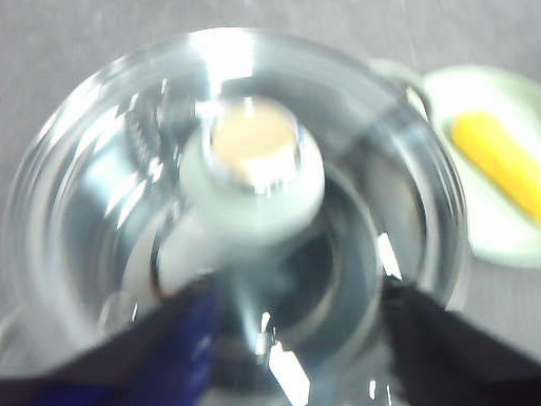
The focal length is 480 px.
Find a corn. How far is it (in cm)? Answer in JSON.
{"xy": [479, 135], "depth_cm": 44.1}
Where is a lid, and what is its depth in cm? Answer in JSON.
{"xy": [252, 161], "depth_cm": 20.6}
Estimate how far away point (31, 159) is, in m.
0.26
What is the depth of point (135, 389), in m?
0.08
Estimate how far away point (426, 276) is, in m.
0.27
